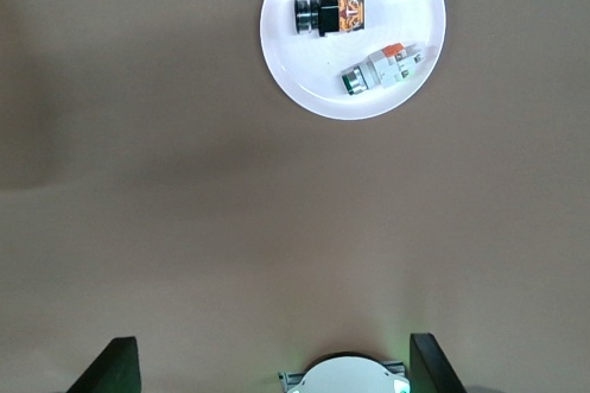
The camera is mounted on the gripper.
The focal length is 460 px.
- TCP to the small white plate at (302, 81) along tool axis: 34.4 centimeters
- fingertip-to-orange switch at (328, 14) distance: 35.0 centimeters
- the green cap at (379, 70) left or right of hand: right
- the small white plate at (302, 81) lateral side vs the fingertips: right
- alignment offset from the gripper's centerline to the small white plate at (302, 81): right: 1.2 centimeters, up: 12.2 centimeters
